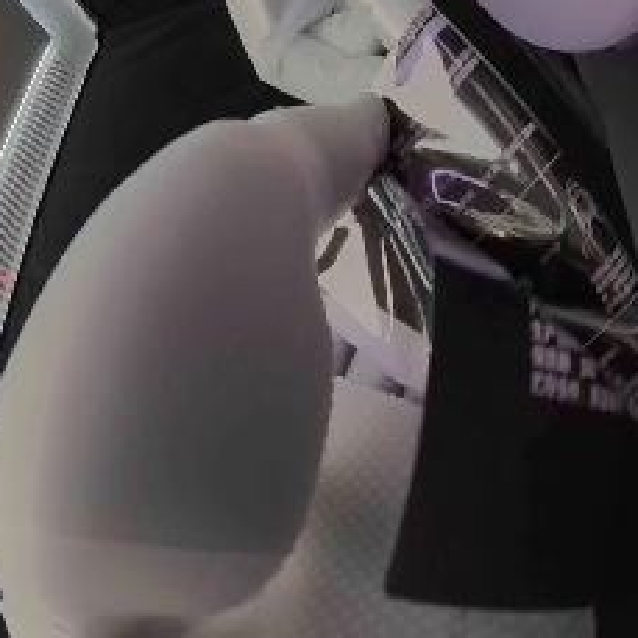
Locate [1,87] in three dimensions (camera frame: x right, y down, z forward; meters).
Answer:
(-1.156, -0.617, 0.929)

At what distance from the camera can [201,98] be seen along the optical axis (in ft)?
3.161

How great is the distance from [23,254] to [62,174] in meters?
0.294

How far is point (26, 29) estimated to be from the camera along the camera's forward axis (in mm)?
964

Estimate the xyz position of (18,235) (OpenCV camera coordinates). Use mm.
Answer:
(-1095, -188, 1083)

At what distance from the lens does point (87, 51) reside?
1.233m

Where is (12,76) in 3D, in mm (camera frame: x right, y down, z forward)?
(-1138, -667, 957)

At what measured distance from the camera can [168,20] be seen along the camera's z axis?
1123mm

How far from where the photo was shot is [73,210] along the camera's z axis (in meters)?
1.076

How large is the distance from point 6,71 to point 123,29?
0.528 m

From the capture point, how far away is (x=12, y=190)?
1039 millimetres

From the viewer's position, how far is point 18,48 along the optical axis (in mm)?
953

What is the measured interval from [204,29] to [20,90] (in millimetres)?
767

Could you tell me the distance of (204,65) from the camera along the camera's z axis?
99.1cm

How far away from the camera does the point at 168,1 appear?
113.6cm
